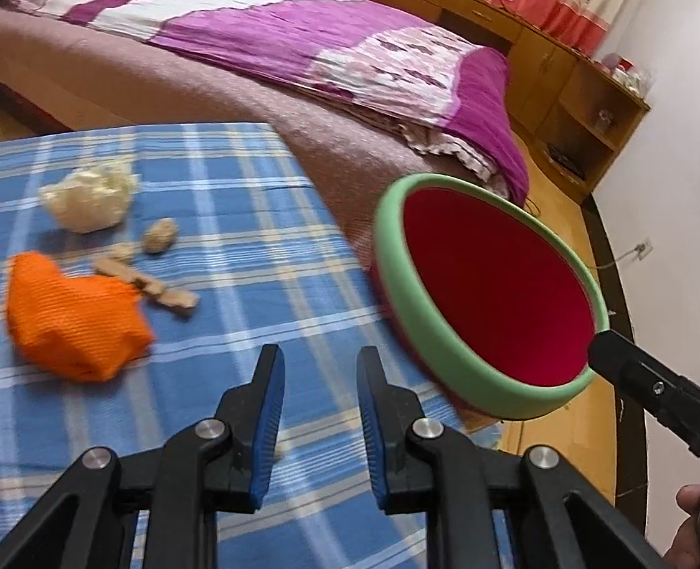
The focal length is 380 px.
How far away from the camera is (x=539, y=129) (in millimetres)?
2322

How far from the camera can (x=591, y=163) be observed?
6.816 ft

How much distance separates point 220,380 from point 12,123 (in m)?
1.607

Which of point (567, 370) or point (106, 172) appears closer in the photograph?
point (106, 172)

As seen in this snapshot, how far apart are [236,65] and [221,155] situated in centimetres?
49.2

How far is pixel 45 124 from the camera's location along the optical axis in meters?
0.908

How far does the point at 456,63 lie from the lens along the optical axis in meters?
1.092

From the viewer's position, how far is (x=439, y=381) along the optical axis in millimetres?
256

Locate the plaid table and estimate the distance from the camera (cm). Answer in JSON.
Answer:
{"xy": [29, 444], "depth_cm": 13.6}

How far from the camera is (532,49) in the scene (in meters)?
2.155

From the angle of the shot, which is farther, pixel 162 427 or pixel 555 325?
pixel 555 325

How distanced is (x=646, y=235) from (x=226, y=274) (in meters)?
1.826

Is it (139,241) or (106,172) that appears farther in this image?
(139,241)

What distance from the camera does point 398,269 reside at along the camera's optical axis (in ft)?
0.854

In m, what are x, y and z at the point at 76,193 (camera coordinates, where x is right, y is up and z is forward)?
(-0.177, 0.057, 0.197)

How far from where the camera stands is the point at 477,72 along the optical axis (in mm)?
1027

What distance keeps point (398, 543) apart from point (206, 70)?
84.6cm

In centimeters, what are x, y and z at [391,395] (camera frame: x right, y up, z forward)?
(1.1, -2.9, 9.7)
